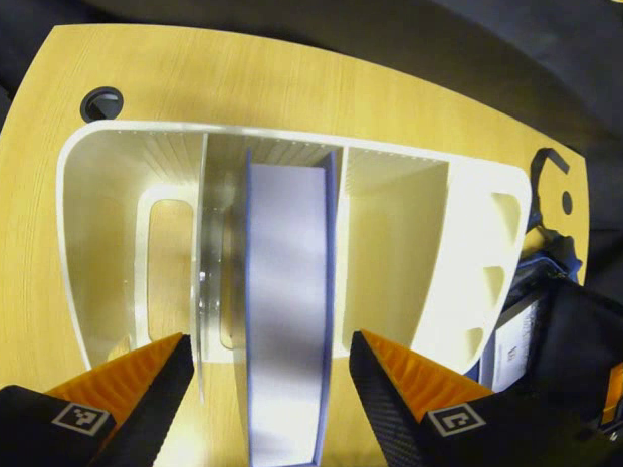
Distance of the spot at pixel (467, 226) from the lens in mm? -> 222 millimeters.
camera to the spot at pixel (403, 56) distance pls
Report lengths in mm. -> 358 millimeters.
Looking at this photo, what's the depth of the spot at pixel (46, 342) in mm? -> 262 millimeters.
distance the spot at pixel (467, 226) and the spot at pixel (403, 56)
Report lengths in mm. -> 297 millimeters.
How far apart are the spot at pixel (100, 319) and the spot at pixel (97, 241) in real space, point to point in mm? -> 72 millimeters.
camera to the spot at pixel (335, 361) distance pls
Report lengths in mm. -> 364 millimeters.
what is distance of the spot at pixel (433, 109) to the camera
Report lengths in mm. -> 420 millimeters.
